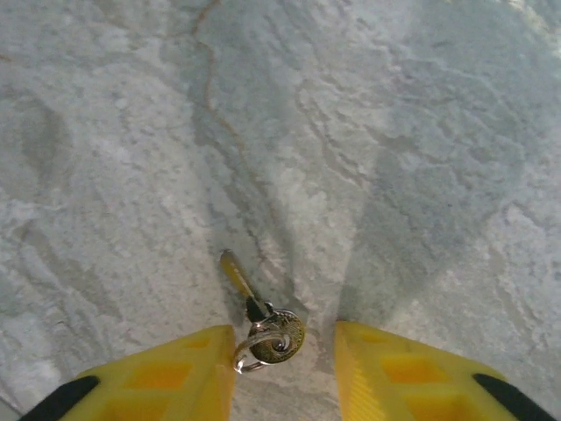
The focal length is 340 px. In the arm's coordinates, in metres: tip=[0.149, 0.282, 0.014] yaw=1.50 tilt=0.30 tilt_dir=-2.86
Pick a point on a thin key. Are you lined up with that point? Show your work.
Thin key: pixel (254, 303)
Where the gripper would land: (285, 340)
Offset right in the image ≈ -0.008 m
Offset up in the image ≈ 0.011 m
Image right, in the arm's axes = (cos(yaw), sin(yaw)) = (cos(1.50), sin(1.50)) = (0.071, 0.997)
Image up, in the arm's axes = (-sin(yaw), cos(yaw)) = (-0.997, 0.071)
Move = offset right × image right + offset up × image up = -0.008 × (0.071, 0.997) + 0.011 × (-0.997, 0.071) = (-0.012, -0.007) m
Goal = tip + move = (0.149, 0.282) + (-0.012, -0.007) = (0.137, 0.275) m
Distance to move = √((-0.012)² + (-0.007)²) = 0.014 m
Lined up (within 0.02 m)? 0.014 < 0.02, so yes
